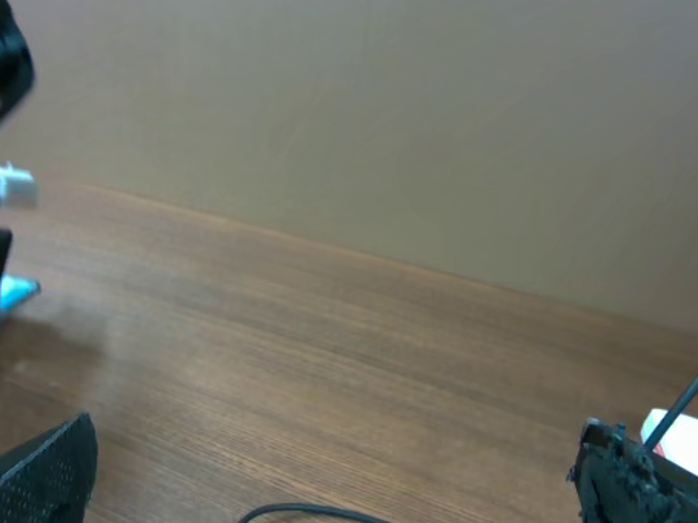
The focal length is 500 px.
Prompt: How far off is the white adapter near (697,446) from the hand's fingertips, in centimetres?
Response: 31.6 cm.

